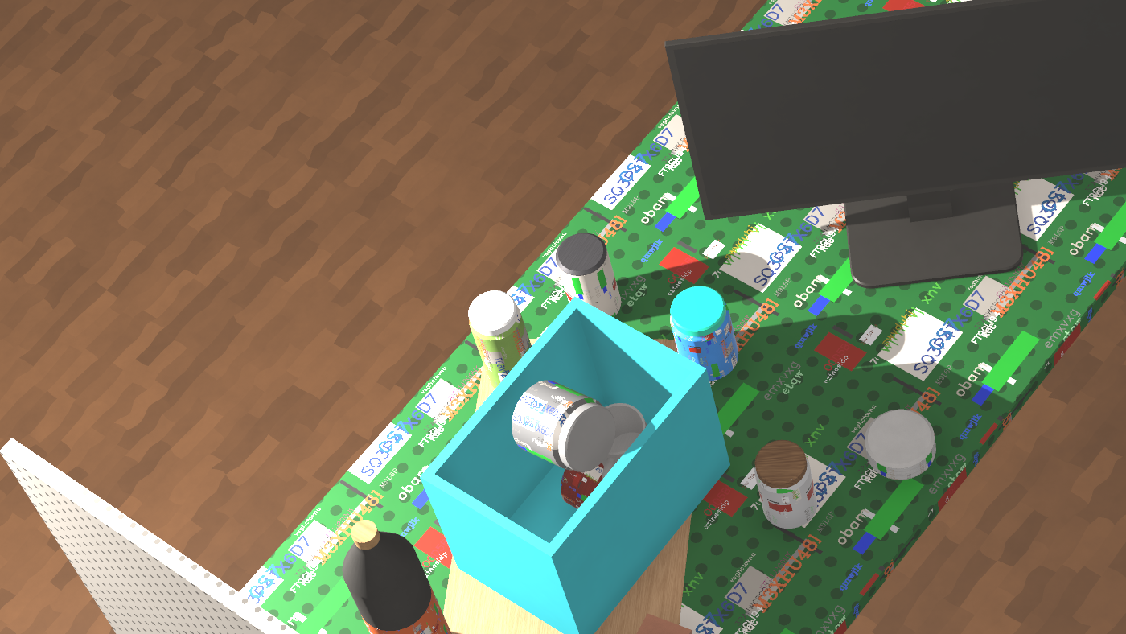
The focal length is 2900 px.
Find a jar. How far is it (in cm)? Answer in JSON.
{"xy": [563, 426], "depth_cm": 337.3}
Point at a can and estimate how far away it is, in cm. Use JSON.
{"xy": [588, 272], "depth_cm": 365.9}
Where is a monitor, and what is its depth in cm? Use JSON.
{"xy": [907, 124], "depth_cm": 356.5}
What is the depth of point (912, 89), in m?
3.510
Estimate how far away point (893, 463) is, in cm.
352.2
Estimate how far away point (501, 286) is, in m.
4.984
